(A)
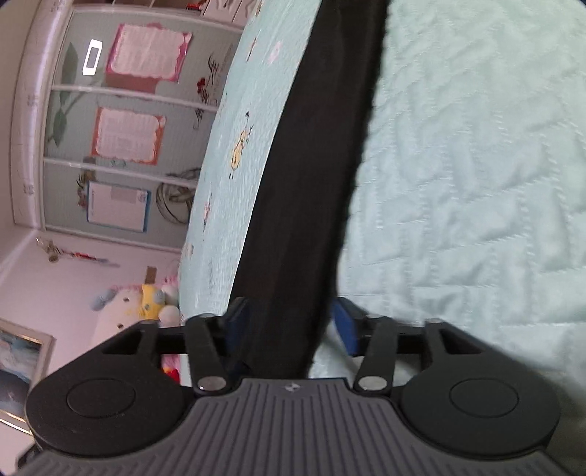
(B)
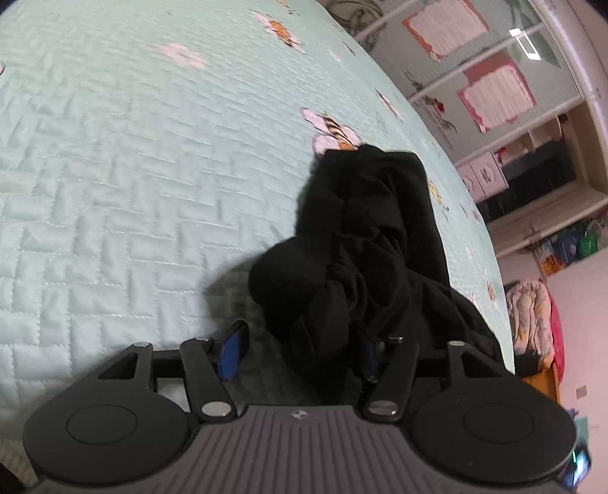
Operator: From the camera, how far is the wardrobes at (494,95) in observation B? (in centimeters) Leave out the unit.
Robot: 156.2
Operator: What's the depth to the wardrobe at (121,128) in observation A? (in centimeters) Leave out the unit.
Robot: 179.0
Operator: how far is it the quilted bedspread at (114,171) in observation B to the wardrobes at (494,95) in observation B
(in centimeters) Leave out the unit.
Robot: 250.0
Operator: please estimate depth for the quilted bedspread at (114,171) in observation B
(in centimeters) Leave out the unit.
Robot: 14.6
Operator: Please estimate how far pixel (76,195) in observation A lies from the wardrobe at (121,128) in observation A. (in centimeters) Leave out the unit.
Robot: 78.2
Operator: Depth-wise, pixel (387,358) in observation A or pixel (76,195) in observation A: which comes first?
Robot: pixel (387,358) in observation A
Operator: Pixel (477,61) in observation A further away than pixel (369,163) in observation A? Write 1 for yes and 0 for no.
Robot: 0
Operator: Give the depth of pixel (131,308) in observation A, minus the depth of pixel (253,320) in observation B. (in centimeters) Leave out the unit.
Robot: 109.1
